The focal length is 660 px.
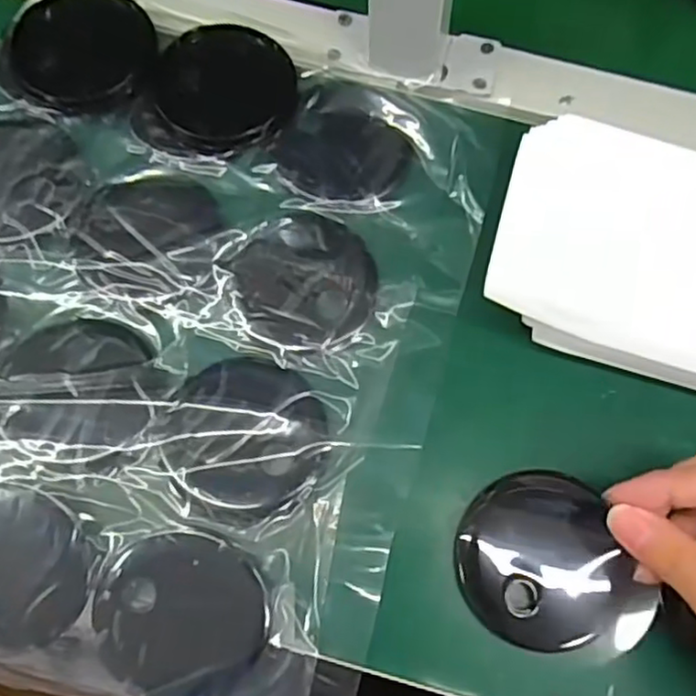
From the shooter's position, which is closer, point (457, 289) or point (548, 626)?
point (548, 626)

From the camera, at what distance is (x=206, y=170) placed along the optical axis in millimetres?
358

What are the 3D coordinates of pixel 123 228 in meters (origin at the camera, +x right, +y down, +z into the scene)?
(-0.114, -0.061, 0.346)

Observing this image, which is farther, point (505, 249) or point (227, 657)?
point (505, 249)

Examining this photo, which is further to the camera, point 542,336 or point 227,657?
point 542,336

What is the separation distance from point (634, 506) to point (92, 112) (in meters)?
0.337

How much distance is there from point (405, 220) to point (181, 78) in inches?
5.76

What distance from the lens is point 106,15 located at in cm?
37.6

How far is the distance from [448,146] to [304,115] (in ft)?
0.264

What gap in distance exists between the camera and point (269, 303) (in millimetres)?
333

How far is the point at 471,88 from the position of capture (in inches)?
14.73

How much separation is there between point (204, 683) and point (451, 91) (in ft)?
1.070

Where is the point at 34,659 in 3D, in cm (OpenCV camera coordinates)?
(-13.7, 13.7, 29.6)

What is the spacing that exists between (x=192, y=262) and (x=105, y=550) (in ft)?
0.467

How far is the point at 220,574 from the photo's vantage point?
0.291 meters

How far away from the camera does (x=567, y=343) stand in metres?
0.325

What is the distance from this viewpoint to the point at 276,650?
0.962ft

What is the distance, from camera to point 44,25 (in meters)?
0.378

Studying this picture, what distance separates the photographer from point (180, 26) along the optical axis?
37.9 centimetres

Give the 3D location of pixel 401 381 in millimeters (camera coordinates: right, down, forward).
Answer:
(27, 17, 326)

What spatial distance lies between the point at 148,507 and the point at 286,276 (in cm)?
12.7
